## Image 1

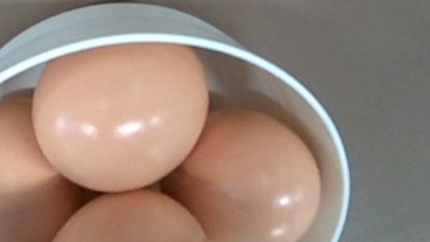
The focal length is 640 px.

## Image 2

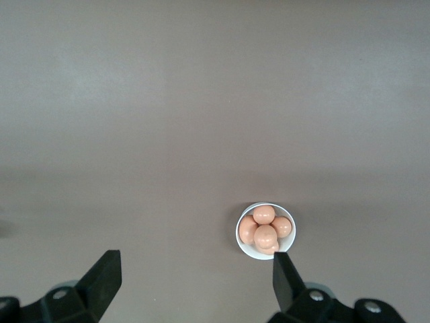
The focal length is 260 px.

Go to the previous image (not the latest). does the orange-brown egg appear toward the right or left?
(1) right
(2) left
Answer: 2
